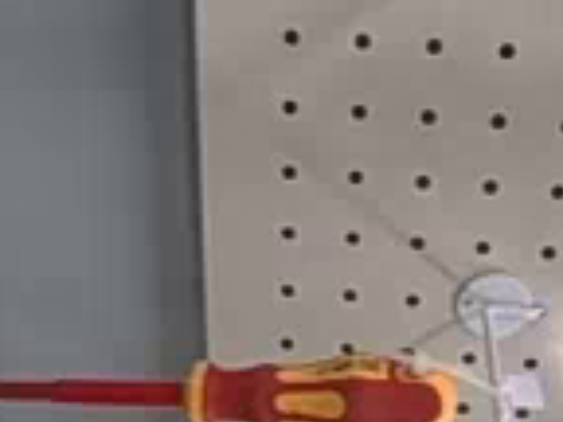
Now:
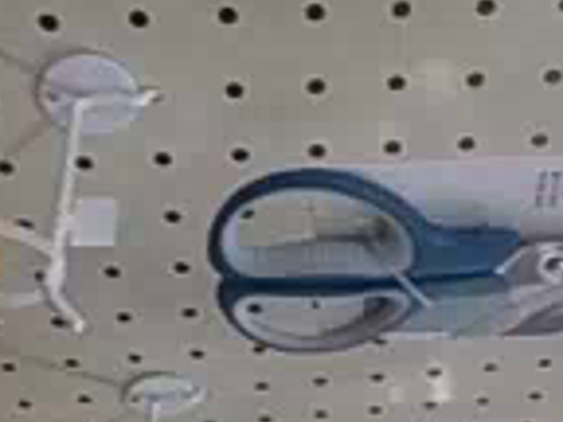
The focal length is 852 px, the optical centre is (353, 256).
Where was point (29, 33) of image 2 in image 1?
[466, 254]
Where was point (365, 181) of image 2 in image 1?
out of view
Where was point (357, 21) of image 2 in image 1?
out of view
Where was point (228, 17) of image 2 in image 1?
out of view
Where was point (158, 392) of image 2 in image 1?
out of view
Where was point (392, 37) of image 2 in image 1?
out of view
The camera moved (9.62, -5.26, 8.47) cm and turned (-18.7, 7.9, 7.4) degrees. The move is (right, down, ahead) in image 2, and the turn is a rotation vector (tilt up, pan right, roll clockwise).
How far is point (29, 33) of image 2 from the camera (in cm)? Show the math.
Same point in image 1: (466, 254)
Lens distortion: small
Corrected for the turn = (466, 254) rotated by (18.7, -7.9, -7.4) degrees = (330, -41)
Shift in x = 330 - 29 = 301 px
Pixels from centre = 330 - 353 = -23 px
Depth = (focal length * move right - pixels from centre * move ahead) / shift = (852 * 9.62 - (-23) * 8.47) / 301 = (8196.24 - (-194.81)) / 301 = 8391.05 / 301 = 27.9 cm
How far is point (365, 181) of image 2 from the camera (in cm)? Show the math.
Same point in image 1: out of view, so can't triangulate
Depth ~ 23.2 cm
